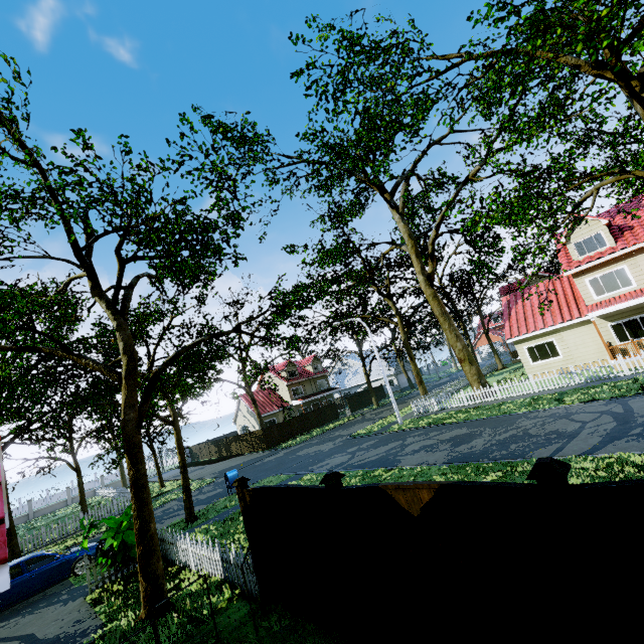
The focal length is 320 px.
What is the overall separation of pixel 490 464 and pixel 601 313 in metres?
13.8

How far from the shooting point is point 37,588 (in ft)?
39.2

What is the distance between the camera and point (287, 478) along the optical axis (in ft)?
60.0

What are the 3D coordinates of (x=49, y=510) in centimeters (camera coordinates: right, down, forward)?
(-3077, 2133, 3641)

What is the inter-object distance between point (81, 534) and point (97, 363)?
19.4 meters

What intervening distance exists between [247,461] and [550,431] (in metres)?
25.4

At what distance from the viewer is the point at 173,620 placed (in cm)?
711

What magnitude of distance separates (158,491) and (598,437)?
3023cm

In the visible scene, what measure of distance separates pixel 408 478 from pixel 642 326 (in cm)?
1770

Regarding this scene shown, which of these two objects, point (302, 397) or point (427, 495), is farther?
point (302, 397)

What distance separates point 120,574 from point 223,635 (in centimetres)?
821

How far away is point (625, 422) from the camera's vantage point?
1096 cm

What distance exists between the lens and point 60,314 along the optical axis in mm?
10383

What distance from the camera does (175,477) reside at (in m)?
35.4

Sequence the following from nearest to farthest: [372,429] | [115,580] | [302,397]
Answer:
[115,580] → [372,429] → [302,397]

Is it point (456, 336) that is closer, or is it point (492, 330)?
point (456, 336)

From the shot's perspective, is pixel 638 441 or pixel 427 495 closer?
pixel 427 495

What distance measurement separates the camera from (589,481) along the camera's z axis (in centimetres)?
774

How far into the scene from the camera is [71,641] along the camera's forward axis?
769 cm

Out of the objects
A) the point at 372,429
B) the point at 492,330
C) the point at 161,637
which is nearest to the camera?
the point at 161,637

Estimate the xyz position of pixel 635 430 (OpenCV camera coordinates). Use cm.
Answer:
(982, 339, 1009)

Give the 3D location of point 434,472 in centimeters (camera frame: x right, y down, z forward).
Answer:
(412, 552, 1182)

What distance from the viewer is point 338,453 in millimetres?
20734
